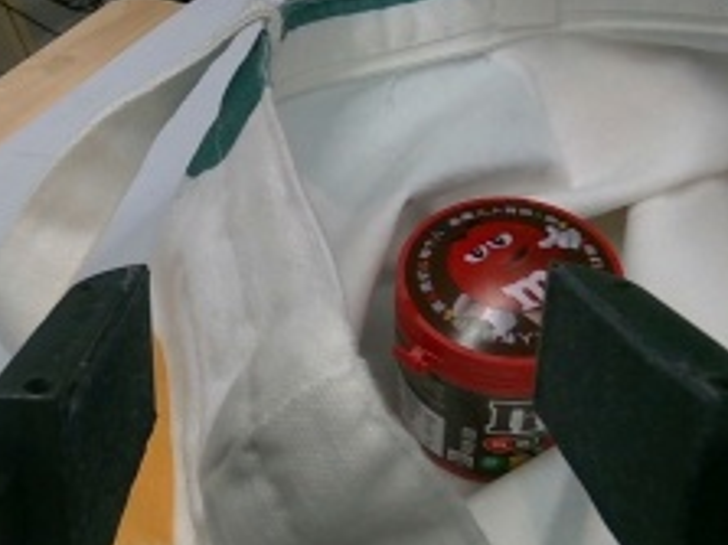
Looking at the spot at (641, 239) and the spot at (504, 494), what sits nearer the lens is the spot at (504, 494).
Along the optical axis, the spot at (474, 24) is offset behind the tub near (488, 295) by 3.6 inches.
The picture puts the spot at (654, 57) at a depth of 11.7 inches.
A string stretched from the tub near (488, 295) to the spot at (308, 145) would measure 4.1 inches.
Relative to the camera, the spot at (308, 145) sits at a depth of 10.7 inches.
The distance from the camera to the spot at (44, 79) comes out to 18.5 inches.
